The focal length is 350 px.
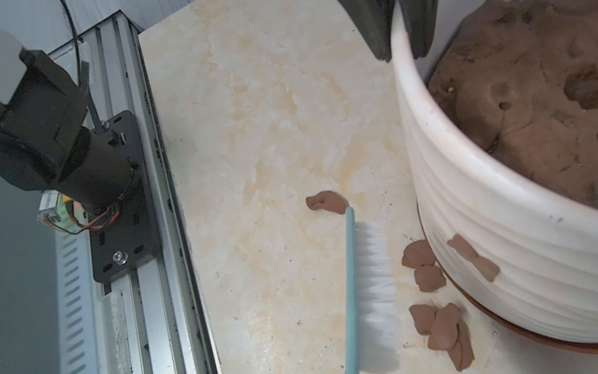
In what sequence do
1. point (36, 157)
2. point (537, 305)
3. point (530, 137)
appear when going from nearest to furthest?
point (537, 305), point (530, 137), point (36, 157)

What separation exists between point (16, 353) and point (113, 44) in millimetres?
396

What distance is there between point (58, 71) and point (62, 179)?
8.9cm

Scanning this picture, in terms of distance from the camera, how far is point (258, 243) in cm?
32.6

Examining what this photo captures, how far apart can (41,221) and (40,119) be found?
0.139 meters

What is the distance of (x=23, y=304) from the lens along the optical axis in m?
0.396

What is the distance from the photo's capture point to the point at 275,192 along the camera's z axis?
344mm

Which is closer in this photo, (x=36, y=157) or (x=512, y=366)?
(x=512, y=366)

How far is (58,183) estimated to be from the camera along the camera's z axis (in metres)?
0.355

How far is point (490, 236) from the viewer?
11.0 cm

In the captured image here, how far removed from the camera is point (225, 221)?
351mm

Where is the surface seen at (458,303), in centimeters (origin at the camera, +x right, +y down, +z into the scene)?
(11.7, 7.9, 23.7)

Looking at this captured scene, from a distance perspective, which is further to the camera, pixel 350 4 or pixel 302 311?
pixel 302 311

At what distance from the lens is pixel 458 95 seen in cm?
16.9

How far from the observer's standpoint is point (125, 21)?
0.594 m

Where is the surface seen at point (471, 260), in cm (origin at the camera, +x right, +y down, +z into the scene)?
(7.1, 2.8, 13.4)

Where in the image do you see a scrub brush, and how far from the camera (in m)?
(372, 296), 0.110 m

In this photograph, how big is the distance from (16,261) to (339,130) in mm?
381
